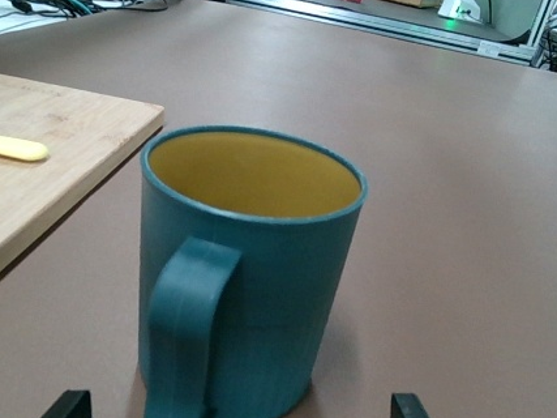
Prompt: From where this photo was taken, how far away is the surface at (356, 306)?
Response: The camera is 27.4 centimeters from the surface at (356, 306).

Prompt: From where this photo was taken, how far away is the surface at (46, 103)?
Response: The camera is 42.4 centimeters from the surface at (46, 103).

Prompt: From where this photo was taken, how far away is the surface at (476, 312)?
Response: The camera is 28.8 centimeters from the surface at (476, 312).

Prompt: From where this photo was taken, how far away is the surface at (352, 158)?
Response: The camera is 48.2 centimeters from the surface at (352, 158).

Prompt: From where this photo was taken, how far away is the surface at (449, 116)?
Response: The camera is 69.7 centimeters from the surface at (449, 116).

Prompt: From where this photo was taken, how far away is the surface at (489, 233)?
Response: The camera is 38.7 centimeters from the surface at (489, 233).

